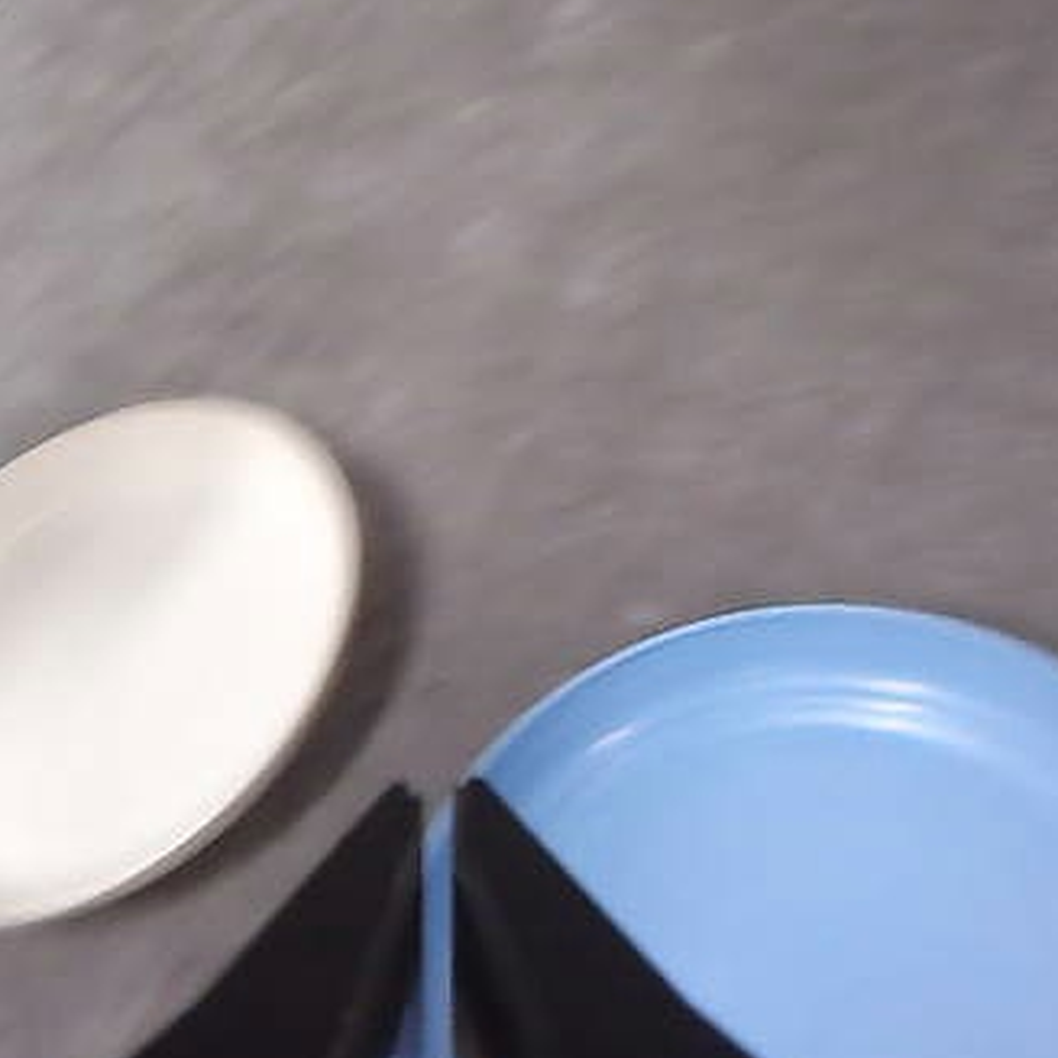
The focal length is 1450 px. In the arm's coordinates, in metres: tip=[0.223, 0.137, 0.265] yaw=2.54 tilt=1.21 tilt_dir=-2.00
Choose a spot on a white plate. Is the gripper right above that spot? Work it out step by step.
White plate: pixel (88, 655)
Going straight down, the gripper lands: below the picture
Offset right in the picture: about -0.224 m
Offset up in the picture: about 0.247 m
Picture right, in the arm's axes = (cos(yaw), sin(yaw)) = (cos(2.54), sin(2.54)) = (-0.824, 0.566)
Picture up, in the arm's axes = (-sin(yaw), cos(yaw)) = (-0.566, -0.824)
Move = offset right * picture right + offset up * picture up = -0.224 * (-0.824, 0.566) + 0.247 * (-0.566, -0.824) = (0.045, -0.330) m
New position = tip + move = (0.223, 0.137) + (0.045, -0.330) = (0.268, -0.193) m
Distance to move = sqrt(0.045^2 + (-0.330)^2) = 0.333 m
Lined up (within 0.02 m)? 0.333 >= 0.02, so no
